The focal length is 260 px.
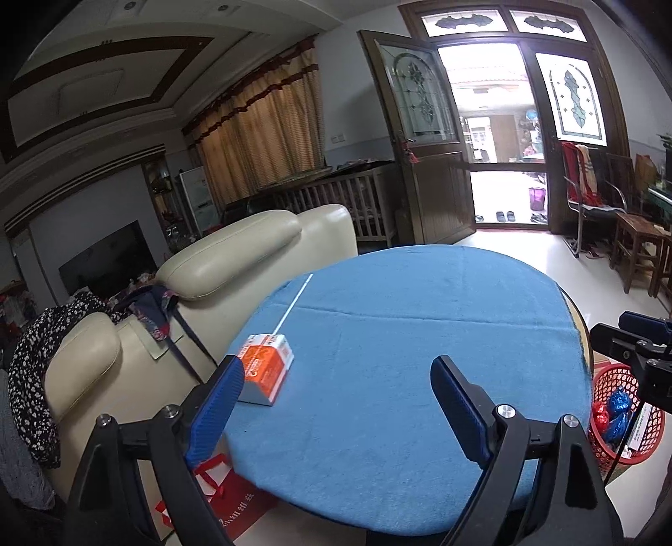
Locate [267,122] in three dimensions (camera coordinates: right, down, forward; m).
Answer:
(-0.871, -2.140, 2.745)

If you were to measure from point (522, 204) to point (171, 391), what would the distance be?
135.53 inches

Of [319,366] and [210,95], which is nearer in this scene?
[319,366]

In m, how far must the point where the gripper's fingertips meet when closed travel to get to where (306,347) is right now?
0.425

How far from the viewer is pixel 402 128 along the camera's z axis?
162.7 cm

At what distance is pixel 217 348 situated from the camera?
63.6cm

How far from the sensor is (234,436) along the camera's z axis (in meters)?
0.360

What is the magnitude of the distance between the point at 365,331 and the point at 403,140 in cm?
170.0

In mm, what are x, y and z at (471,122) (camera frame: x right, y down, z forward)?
(1457, -1783, 2051)

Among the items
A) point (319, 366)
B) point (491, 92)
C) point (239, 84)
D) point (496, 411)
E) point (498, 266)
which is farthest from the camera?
point (239, 84)

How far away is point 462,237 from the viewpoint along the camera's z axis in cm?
236.6

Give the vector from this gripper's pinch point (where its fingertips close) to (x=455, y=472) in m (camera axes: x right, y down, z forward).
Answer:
(0.148, 0.192, 0.101)

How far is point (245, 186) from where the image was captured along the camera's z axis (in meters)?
3.499

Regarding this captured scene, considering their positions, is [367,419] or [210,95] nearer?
[367,419]

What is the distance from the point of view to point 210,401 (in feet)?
0.271

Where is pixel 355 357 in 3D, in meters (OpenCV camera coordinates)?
(0.038, 0.131, 0.478)

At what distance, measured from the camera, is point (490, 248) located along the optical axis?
2091mm

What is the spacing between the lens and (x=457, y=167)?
2.036 m

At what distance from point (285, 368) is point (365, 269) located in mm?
448

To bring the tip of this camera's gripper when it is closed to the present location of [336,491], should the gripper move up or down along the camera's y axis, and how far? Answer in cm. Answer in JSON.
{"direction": "down", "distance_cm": 22.2}

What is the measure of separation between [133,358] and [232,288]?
337 millimetres

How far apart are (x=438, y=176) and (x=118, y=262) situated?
14.107 feet

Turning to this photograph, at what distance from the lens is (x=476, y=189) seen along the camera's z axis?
2.518 meters

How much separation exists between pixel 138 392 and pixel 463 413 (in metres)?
0.654

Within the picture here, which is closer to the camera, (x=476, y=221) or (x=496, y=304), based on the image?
(x=496, y=304)

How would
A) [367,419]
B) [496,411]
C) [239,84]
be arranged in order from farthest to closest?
[239,84], [367,419], [496,411]

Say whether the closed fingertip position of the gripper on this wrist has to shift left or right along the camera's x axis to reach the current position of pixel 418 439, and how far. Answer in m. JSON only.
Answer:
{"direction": "right", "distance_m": 0.113}
